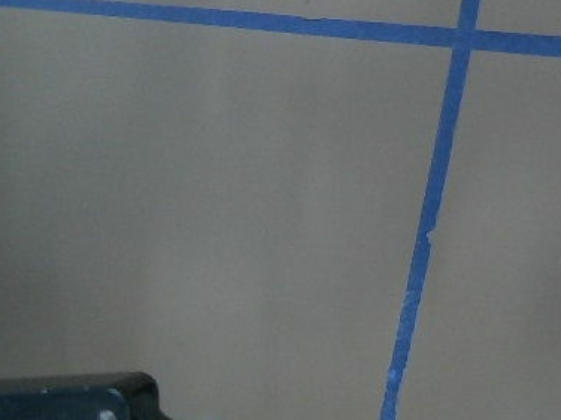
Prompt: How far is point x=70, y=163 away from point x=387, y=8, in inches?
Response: 10.4 inches.

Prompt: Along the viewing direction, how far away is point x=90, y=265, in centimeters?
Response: 51.3 centimeters.

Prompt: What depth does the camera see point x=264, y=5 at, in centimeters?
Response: 43.0 centimeters.

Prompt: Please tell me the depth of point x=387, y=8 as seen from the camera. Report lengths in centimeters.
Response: 38.6 centimeters.

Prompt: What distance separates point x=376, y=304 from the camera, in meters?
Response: 0.387 meters.

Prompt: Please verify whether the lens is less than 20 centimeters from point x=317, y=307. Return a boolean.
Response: False

